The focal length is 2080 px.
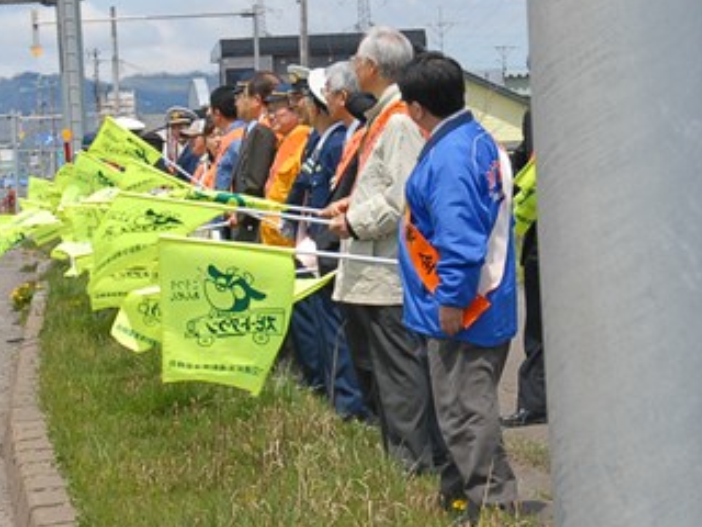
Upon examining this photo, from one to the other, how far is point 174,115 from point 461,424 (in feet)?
39.6

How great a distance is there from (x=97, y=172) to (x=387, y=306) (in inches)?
290

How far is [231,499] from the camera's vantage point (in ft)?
25.7

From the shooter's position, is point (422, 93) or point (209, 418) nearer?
point (422, 93)

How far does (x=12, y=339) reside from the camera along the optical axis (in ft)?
68.8

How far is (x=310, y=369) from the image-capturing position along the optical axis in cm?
1204

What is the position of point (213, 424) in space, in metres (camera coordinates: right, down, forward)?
(-0.64, 0.76, 9.77)

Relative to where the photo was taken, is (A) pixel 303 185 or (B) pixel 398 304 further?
(A) pixel 303 185

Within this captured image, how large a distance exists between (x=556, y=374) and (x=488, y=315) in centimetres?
407

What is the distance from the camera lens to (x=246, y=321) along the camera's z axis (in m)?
8.77

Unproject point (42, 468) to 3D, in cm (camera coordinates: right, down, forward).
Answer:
(-149, 99, 1003)

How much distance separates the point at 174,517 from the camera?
7.65m

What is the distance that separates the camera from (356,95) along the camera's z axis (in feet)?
32.0

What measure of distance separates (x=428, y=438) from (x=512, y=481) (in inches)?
42.0

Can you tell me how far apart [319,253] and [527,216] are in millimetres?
2697

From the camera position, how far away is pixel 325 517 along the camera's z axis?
23.5ft

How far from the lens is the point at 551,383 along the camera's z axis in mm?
3257

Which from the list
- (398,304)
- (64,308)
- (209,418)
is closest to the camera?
(398,304)

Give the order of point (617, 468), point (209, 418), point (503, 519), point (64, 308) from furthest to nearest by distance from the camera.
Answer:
point (64, 308) → point (209, 418) → point (503, 519) → point (617, 468)

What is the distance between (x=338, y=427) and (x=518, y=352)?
5.87m

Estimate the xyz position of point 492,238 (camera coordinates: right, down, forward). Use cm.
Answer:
(50, -9, 737)

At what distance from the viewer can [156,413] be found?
10.6 m

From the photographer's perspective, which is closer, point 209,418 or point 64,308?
point 209,418
